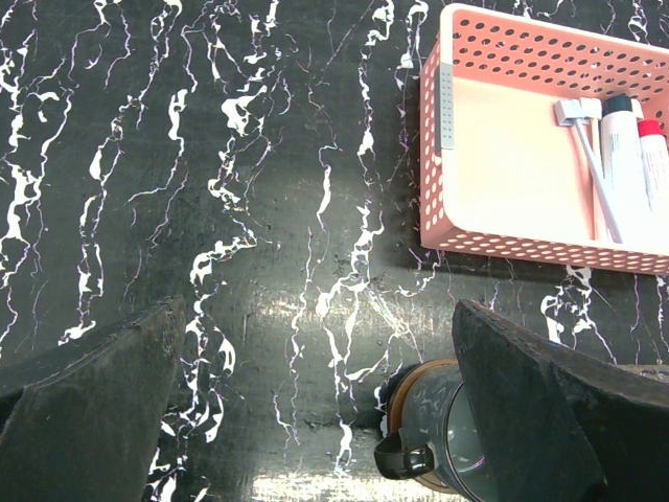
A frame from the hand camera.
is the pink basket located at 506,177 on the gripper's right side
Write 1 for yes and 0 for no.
1
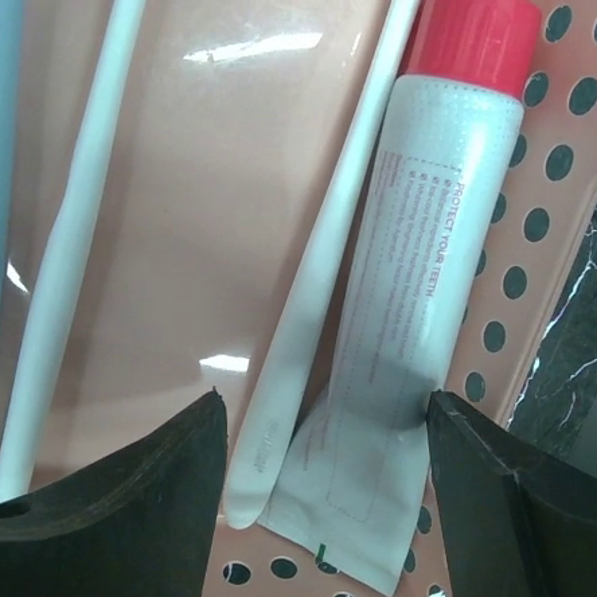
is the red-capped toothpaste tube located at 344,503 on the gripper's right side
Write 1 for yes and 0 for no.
1
